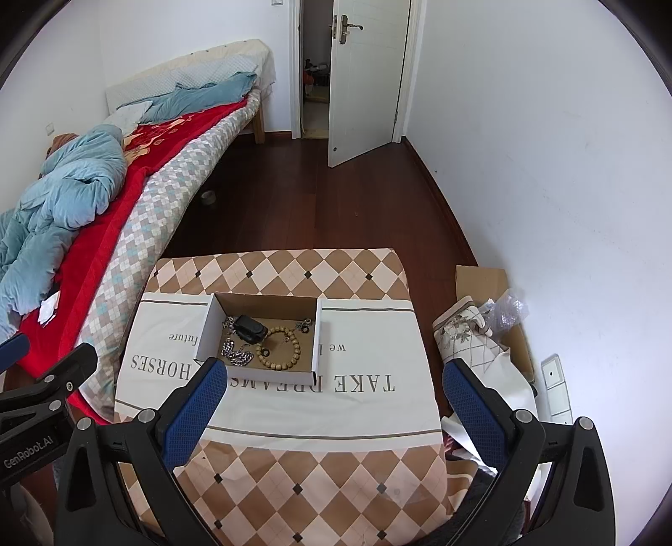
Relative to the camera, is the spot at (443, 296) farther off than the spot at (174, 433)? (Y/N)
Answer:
Y
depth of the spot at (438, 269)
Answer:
Close to 114.9 cm.
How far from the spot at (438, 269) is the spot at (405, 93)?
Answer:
Roughly 151.5 cm.
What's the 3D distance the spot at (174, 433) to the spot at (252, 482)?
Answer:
The distance is about 33.3 cm.
